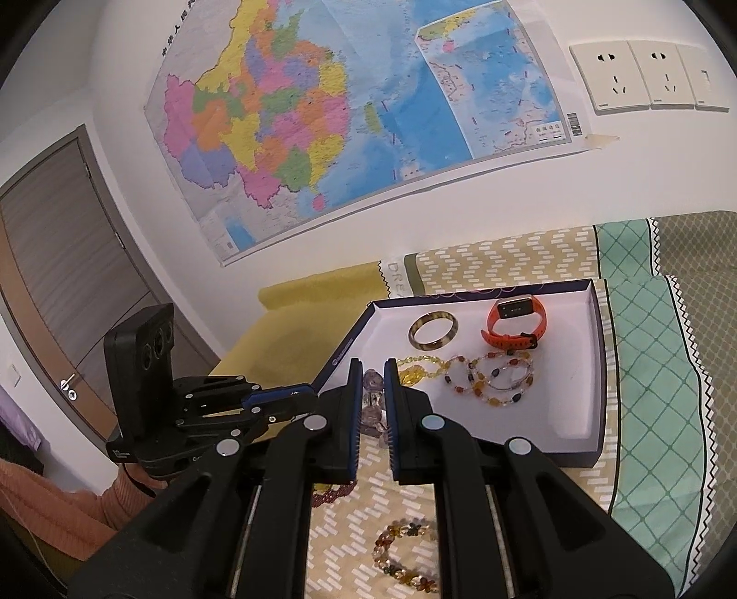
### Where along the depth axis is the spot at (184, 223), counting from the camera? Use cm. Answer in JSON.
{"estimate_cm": 80.0}

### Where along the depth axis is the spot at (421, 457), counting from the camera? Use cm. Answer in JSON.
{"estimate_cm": 6.5}

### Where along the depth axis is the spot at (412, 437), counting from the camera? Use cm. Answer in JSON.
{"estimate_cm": 7.1}

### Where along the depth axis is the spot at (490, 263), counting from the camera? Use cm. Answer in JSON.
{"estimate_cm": 37.4}

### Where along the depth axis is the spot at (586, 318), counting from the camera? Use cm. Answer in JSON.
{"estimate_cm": 23.1}

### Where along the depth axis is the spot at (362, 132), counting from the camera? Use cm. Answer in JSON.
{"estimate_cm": 36.3}

